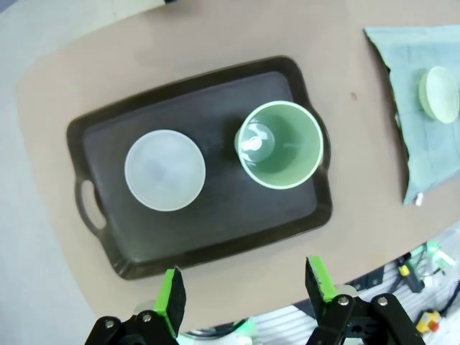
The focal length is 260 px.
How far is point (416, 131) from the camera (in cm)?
42.4
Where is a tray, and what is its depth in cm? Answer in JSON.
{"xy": [237, 215], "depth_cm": 43.5}
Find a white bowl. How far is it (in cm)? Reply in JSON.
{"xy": [165, 169], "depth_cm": 38.8}
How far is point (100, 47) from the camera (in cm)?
35.6
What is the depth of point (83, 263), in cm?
39.5
